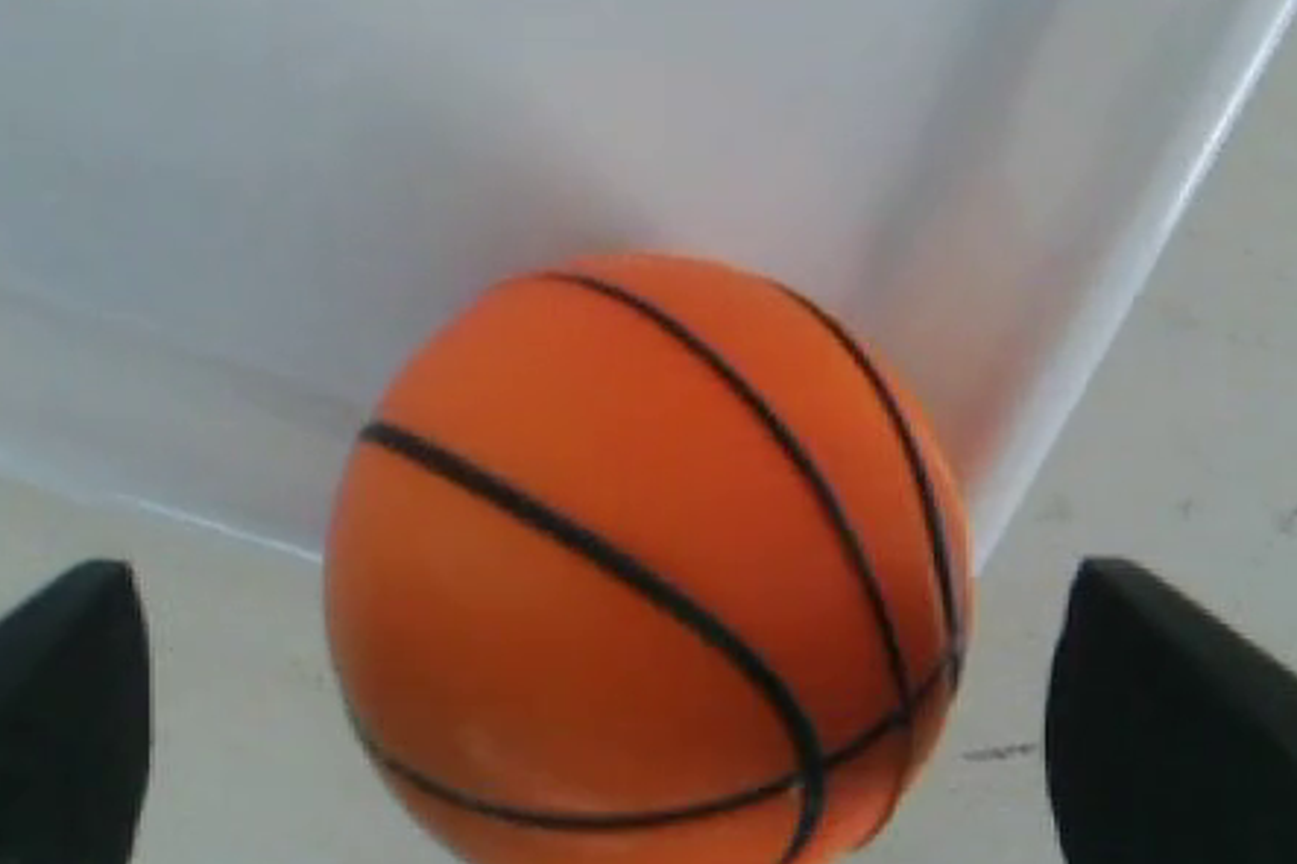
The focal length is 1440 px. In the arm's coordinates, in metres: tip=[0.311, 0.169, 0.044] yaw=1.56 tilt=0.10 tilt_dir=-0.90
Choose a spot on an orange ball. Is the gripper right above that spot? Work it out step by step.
Orange ball: pixel (645, 578)
Spot straight below the gripper: (607, 665)
Offset right in the image ≈ 0.003 m
Offset up in the image ≈ 0.013 m
Image right, in the arm's axes = (cos(yaw), sin(yaw)) = (cos(1.56), sin(1.56)) = (0.011, 1.000)
Image up, in the arm's axes = (-sin(yaw), cos(yaw)) = (-1.000, 0.011)
Move = offset right × image right + offset up × image up = 0.003 × (0.011, 1.000) + 0.013 × (-1.000, 0.011) = (-0.013, 0.003) m
Target = tip + move = (0.311, 0.169) + (-0.013, 0.003) = (0.298, 0.172) m
Distance to move = √((-0.013)² + 0.003²) = 0.013 m
Lined up (within 0.02 m)? 0.013 < 0.02, so yes
